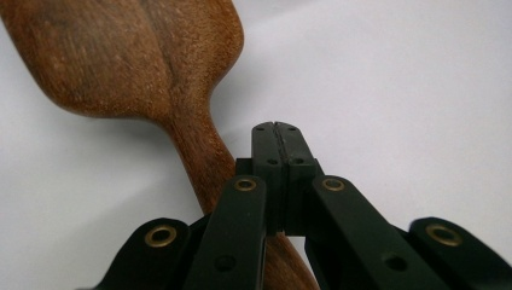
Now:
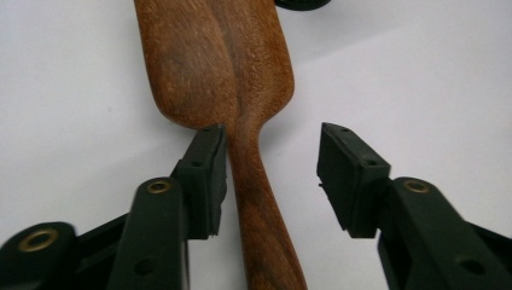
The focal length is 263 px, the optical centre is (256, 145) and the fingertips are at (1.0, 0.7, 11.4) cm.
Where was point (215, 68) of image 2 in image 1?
[120, 21]
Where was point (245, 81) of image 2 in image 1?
[170, 32]
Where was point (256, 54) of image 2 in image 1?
out of view
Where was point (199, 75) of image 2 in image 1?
[98, 36]
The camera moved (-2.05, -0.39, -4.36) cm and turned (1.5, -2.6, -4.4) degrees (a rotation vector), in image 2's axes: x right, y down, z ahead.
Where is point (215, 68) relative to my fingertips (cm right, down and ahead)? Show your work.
In image 1: (120, 21)
Lens distortion: small
Without the rotation = (120, 21) rotated by (-1.5, 2.6, 4.4) degrees = (146, 23)
Parallax in x = 146 - 215 = -69 px
Pixels from centre = 146 - 256 = -110 px
Depth = (focal length × move right - pixels from centre × move ahead) / parallax = (263 × (-2.05) - (-110) × (-4.36)) / (-69) = (-539.15 - 479.6) / (-69) = -1018.75 / (-69) = 14.8 cm
Right of the camera = (x - centre x) × depth / focal length = (215 - 256) × 14.8 / 263 = -2.3 cm
Down from the camera = (y - centre y) × depth / focal length = (68 - 145) × 14.8 / 263 = -4.3 cm
Offset = (right, down, depth) - fingertips = (-2.3, -4.3, 14.8) - (1.0, 0.7, 11.4) = (-3.3, -5.0, 3.4) cm
Between the fingers? no
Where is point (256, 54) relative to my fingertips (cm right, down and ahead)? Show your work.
In image 1: out of view, so can't triangulate
Depth by eye ≈ 14.6 cm
Right of the camera = (x - centre x) × depth / focal length = (256 - 256) × 14.6 / 263 = 0.0 cm
Down from the camera = (y - centre y) × depth / focal length = (54 - 145) × 14.6 / 263 = -5.1 cm
Offset = (right, down, depth) - fingertips = (0.0, -5.1, 14.6) - (1.0, 0.7, 11.4) = (-1.0, -5.8, 3.2) cm
Between the fingers? no
